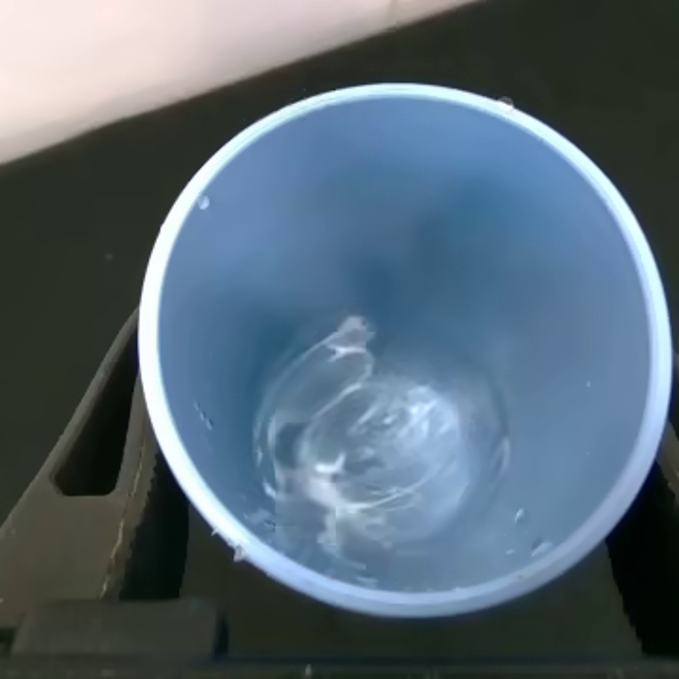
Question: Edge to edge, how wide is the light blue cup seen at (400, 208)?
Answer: Around 6.7 centimetres

